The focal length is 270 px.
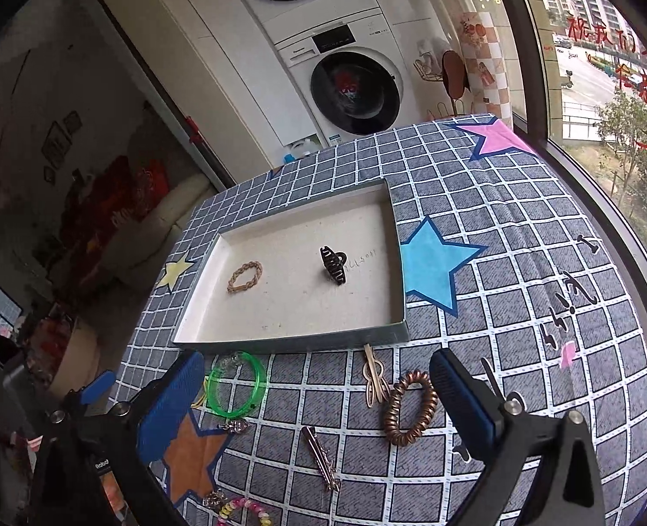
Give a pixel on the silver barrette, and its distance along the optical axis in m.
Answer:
(322, 458), 0.172 m

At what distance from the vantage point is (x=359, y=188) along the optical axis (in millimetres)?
348

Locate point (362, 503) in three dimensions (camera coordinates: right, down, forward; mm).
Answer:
(31, 181, 140)

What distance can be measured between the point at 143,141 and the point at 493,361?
2.252m

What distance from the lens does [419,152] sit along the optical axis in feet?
1.334

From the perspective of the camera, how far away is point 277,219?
40.1 centimetres

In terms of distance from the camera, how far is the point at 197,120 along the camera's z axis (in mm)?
1086

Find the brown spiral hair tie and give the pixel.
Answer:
(409, 407)

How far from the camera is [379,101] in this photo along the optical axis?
3.694ft

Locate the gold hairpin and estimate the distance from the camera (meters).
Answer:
(374,380), 0.206 meters

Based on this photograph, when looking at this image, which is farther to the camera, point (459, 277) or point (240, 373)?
point (240, 373)

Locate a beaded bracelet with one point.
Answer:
(244, 520)

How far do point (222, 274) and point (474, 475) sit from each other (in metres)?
0.414

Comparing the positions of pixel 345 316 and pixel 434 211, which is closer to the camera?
pixel 345 316

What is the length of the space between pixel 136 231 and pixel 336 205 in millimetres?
1402

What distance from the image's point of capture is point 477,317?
20.4 centimetres

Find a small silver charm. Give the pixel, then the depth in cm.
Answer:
(235, 426), 22.0 cm

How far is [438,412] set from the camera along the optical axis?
16.8cm

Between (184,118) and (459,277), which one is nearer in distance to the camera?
(459,277)

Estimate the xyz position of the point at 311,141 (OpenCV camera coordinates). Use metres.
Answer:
(-0.068, -0.747, 1.523)

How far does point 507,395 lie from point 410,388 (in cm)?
8.2

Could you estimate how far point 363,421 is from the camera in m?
0.189
